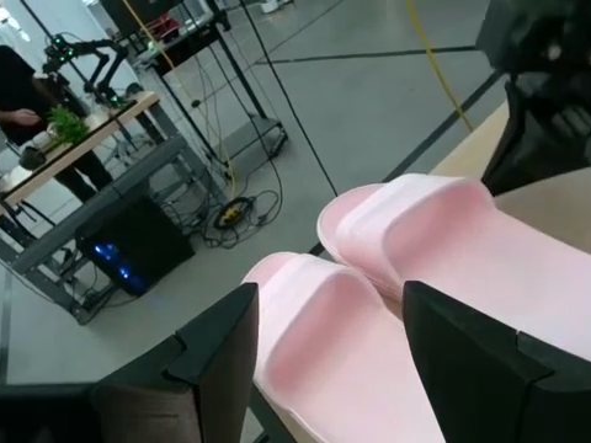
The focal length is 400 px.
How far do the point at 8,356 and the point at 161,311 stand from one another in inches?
49.90

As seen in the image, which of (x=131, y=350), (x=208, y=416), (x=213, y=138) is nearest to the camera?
(x=208, y=416)

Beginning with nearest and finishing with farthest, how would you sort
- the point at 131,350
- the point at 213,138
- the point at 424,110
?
the point at 131,350, the point at 424,110, the point at 213,138

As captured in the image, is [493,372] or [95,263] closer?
[493,372]

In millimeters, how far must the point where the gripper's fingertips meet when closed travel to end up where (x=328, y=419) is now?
150

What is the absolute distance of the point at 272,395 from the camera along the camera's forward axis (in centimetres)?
22.5

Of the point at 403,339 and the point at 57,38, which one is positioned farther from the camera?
the point at 57,38

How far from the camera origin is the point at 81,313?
243.2cm

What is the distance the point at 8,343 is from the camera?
2662 mm

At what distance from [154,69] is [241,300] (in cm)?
282.0

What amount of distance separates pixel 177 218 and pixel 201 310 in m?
0.789

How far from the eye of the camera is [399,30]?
11.339 ft

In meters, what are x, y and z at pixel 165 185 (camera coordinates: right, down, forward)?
(-0.906, -0.252, 2.768)

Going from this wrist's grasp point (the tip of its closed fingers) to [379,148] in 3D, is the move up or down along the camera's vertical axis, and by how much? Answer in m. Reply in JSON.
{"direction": "up", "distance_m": 0.451}

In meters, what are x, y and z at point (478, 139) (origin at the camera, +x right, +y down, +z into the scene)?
(0.182, -0.082, 0.398)

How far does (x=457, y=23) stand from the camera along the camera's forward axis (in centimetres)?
311.0

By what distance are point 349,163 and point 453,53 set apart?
1.207 metres

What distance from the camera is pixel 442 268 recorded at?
26.3 cm

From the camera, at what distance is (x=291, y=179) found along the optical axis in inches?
100.61

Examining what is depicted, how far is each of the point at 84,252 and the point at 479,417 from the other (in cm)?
241.1

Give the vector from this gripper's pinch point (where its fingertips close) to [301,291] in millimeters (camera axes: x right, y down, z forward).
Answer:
(-5, 25, 148)

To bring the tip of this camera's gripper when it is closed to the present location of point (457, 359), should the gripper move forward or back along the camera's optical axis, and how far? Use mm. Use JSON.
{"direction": "back", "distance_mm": 32}

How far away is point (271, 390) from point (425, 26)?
3734 mm

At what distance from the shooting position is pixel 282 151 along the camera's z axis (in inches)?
113.54

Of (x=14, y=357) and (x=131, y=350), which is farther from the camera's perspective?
(x=14, y=357)

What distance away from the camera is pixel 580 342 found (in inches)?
7.62

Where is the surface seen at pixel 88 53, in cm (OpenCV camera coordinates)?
(-130.9, -106.0, 248.8)
